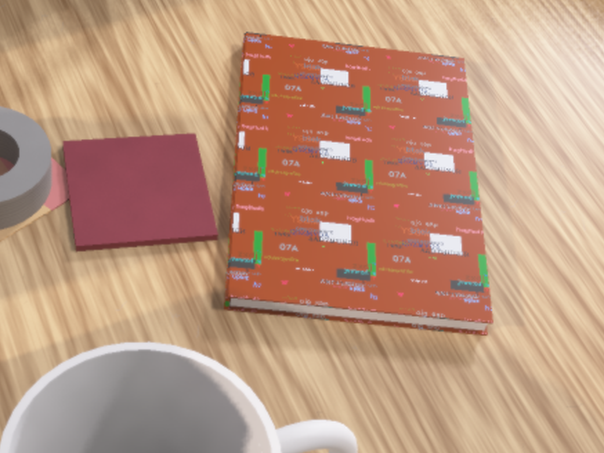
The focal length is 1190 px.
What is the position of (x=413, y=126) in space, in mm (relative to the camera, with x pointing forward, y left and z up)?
(593, -56, 50)

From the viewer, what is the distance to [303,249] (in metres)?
0.53

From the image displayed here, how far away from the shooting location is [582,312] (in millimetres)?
546

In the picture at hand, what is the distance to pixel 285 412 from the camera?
489mm

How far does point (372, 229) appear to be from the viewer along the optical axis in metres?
0.55

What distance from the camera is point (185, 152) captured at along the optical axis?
1.862 feet

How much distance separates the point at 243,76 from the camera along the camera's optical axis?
0.60m

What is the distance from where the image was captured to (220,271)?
531 millimetres

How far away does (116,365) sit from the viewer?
40.2 cm

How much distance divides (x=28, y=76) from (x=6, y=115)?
0.170 ft

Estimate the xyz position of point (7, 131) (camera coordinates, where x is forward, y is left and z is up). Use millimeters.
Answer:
(538, 134, 43)

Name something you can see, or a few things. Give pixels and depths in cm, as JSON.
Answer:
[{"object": "tile", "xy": [137, 192], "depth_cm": 54.7}, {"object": "book", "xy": [355, 188], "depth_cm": 56.0}]
